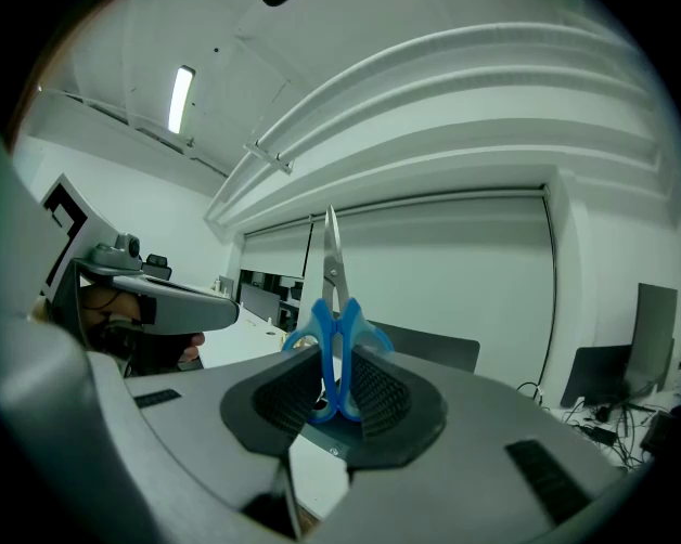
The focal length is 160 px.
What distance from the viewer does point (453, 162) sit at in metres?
0.655

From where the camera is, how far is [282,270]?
1.762 meters

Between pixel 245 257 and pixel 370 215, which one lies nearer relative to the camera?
pixel 370 215

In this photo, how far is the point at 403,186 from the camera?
3.010 feet

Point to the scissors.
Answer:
(333, 320)

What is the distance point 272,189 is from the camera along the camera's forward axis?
1.613 m

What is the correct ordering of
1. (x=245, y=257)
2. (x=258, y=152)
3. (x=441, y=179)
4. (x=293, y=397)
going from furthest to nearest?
(x=245, y=257), (x=258, y=152), (x=441, y=179), (x=293, y=397)

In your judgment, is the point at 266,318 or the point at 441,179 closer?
the point at 441,179

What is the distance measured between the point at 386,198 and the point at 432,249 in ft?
1.602

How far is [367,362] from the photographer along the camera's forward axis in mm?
87

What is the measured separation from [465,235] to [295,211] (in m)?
1.455

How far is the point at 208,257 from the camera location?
262.6cm

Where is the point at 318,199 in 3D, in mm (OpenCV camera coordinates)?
(-185, -596, 1274)

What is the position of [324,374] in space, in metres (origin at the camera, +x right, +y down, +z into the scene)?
(-0.011, 0.070, 0.101)

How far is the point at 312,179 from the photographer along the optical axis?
129.5 cm

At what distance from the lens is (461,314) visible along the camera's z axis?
2.389 feet

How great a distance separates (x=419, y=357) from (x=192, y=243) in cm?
365.8

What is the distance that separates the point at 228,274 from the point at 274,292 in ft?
3.417
